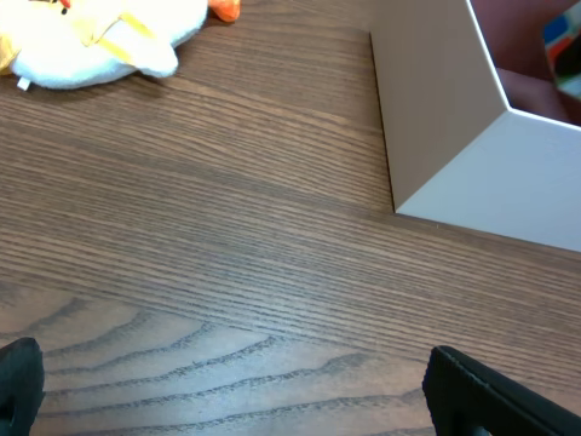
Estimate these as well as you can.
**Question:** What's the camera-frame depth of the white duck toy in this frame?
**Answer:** 21.3 cm

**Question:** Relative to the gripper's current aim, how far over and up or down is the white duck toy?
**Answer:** 9.0 cm left, 6.5 cm up

